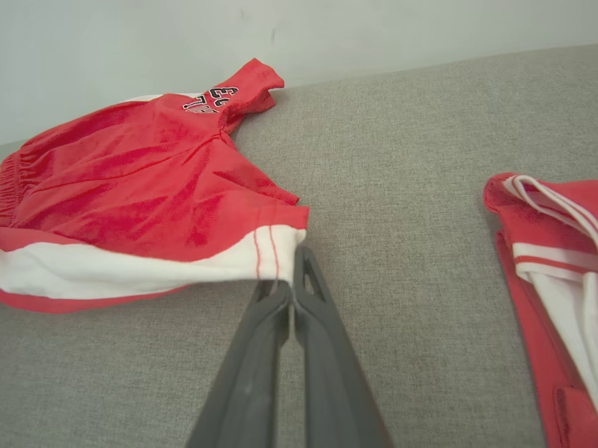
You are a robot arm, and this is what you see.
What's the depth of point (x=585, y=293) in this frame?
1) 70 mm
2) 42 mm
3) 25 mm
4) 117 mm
4) 117 mm

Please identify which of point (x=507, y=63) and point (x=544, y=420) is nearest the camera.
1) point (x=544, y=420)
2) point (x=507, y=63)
1) point (x=544, y=420)

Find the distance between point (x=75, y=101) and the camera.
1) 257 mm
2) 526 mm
2) 526 mm

